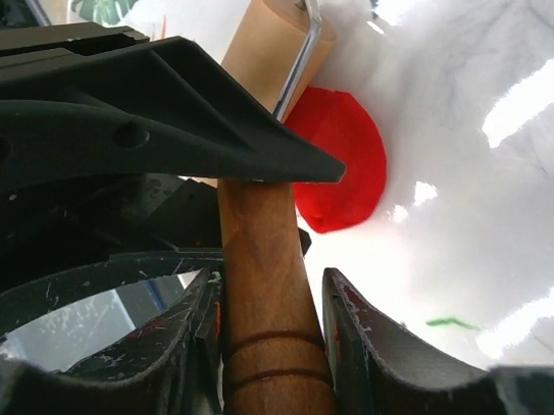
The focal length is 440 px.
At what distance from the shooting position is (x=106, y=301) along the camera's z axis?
1.444 ft

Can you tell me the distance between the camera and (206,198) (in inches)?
7.22

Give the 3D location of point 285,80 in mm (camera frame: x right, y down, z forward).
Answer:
(3, -52, 183)

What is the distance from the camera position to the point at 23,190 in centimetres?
12.9

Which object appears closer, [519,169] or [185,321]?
[185,321]

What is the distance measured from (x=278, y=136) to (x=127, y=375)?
0.112 metres

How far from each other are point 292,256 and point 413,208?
0.089 m

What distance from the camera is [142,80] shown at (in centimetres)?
14.1

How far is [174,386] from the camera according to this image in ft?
0.229

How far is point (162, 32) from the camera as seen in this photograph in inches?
11.68

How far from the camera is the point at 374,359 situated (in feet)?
0.242

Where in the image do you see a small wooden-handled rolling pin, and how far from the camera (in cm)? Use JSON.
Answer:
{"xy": [263, 236], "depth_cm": 13.7}

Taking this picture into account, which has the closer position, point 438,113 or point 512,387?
point 512,387

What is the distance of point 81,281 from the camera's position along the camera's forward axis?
14.1cm

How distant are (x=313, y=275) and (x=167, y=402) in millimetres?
187

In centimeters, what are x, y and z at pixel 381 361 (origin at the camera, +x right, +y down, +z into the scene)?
(1.7, 2.5, 7.2)

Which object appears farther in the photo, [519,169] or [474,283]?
[474,283]

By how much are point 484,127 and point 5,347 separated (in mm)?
785
